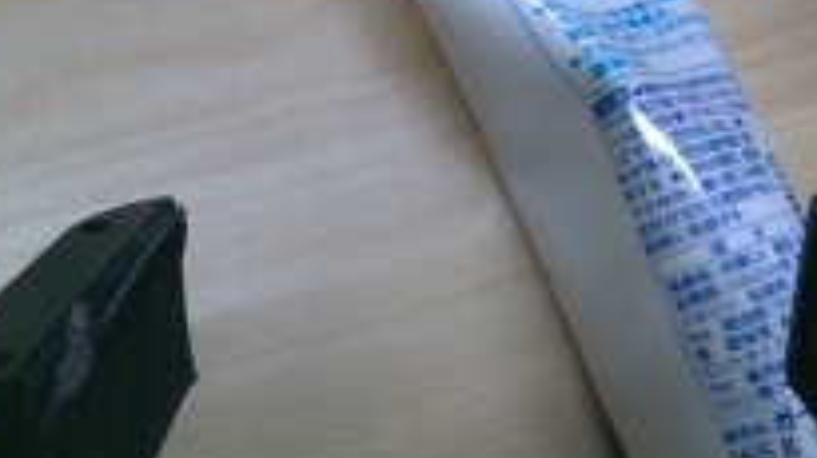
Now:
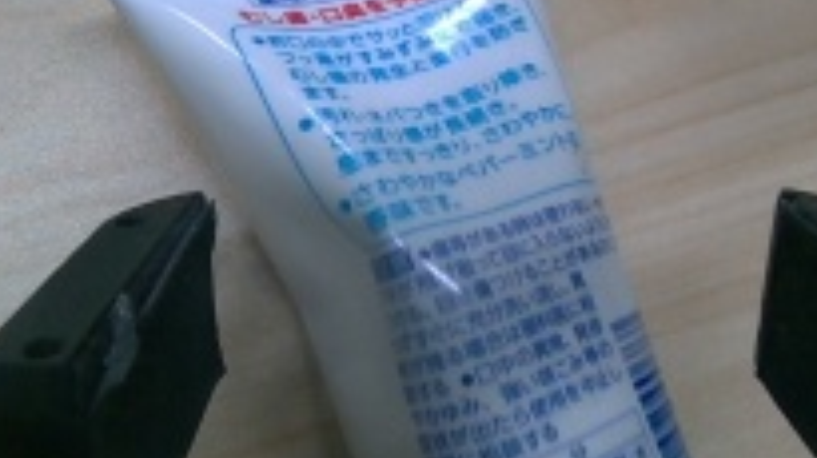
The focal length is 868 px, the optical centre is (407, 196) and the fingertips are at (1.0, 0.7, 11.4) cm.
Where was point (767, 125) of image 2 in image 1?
out of view
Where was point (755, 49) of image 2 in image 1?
out of view
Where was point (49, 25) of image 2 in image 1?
out of view
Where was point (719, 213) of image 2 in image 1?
[807, 127]
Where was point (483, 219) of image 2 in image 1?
[669, 76]
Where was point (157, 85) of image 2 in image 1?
[396, 12]
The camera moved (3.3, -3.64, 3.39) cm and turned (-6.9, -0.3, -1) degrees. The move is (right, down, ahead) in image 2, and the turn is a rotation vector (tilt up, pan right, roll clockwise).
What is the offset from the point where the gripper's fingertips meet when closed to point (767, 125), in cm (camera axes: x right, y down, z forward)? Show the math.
Same point in image 1: out of view, so can't triangulate
Estimated depth ≈ 14.2 cm
Right of the camera = (x − centre x) × depth ÷ focal length = (767 − 407) × 14.2 ÷ 868 = 5.9 cm
Down from the camera = (y − centre y) × depth ÷ focal length = (125 − 196) × 14.2 ÷ 868 = -1.2 cm
Offset = (right, down, depth) − fingertips = (5.9, -1.2, 14.2) − (1.0, 0.7, 11.4) = (4.9, -1.9, 2.8) cm
Would the fingertips close on that exact spot? no
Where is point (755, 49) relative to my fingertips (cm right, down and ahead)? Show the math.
Same point in image 1: out of view, so can't triangulate
Estimated depth ≈ 14.3 cm
Right of the camera = (x − centre x) × depth ÷ focal length = (755 − 407) × 14.3 ÷ 868 = 5.7 cm
Down from the camera = (y − centre y) × depth ÷ focal length = (49 − 196) × 14.3 ÷ 868 = -2.4 cm
Offset = (right, down, depth) − fingertips = (5.7, -2.4, 14.3) − (1.0, 0.7, 11.4) = (4.7, -3.1, 2.9) cm
Would the fingertips close on that exact spot? no
